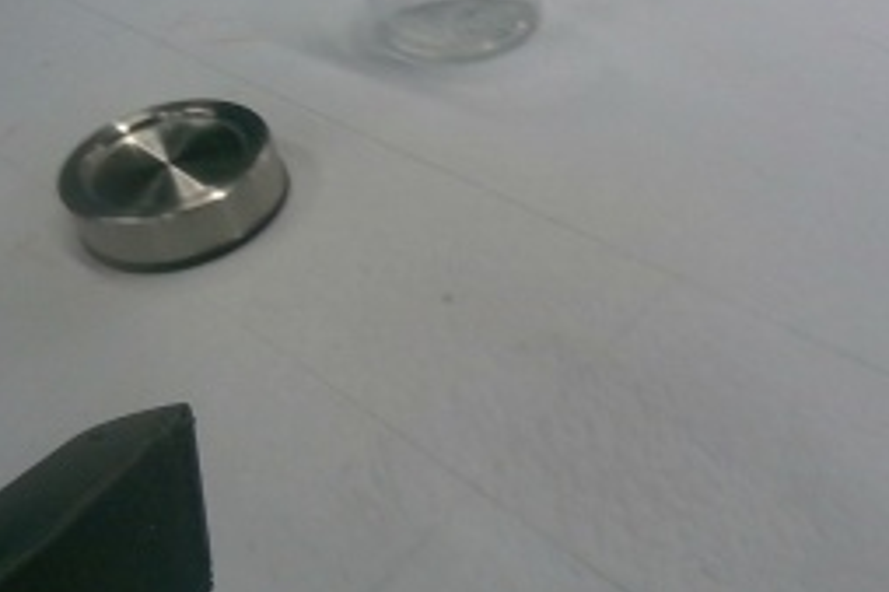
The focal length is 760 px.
- Estimate the distance from the camera to the jar at (449,12). Reply in plain English.
- It's roughly 329 mm from the lens.
- What gripper opening do I need for the lid at (169,176)? Reply in plain English.
- About 67 mm.
- Could you work out the distance between the lid at (169,176) and the jar at (449,12)? Reply in plain English.
- I get 148 mm.
